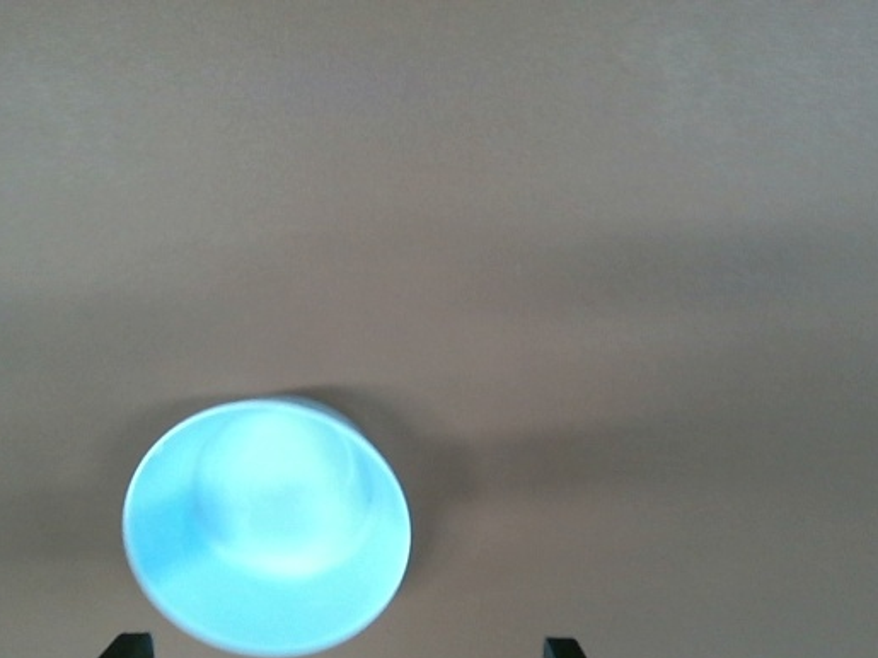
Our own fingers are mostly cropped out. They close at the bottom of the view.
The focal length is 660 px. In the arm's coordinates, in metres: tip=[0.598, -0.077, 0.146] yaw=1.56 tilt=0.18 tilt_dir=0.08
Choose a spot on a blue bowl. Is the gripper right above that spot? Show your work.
Blue bowl: at (266, 520)
Where the gripper would land: (365, 440)
Offset right in the picture: about -0.050 m
Offset up in the picture: about -0.040 m
Picture right, in the arm's axes = (cos(yaw), sin(yaw)) = (cos(1.56), sin(1.56)) = (0.011, 1.000)
Picture up, in the arm's axes = (-sin(yaw), cos(yaw)) = (-1.000, 0.011)
Move = offset right * picture right + offset up * picture up = -0.050 * (0.011, 1.000) + (-0.040) * (-1.000, 0.011) = (0.039, -0.050) m
Goal = tip + move = (0.598, -0.077) + (0.039, -0.050) = (0.637, -0.127) m
Length of the move = sqrt(0.039^2 + (-0.050)^2) = 0.063 m
Lined up (within 0.02 m)? 0.063 >= 0.02, so no
